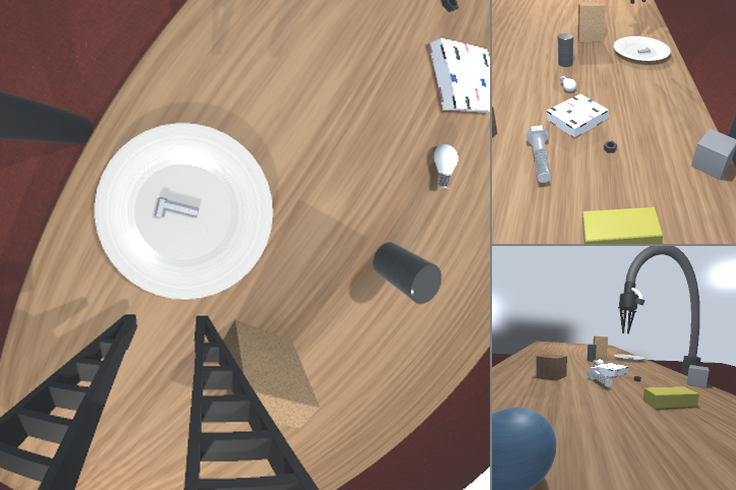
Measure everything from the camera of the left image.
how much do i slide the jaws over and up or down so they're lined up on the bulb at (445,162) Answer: 0.245 meters to the right, 0.093 meters up
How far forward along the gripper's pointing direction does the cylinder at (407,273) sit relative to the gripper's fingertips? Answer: 0.064 meters
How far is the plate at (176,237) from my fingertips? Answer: 0.116 meters
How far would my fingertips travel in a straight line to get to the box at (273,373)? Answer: 0.118 meters
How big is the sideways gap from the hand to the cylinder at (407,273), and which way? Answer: 0.183 meters to the right
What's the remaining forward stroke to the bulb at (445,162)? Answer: 0.100 meters
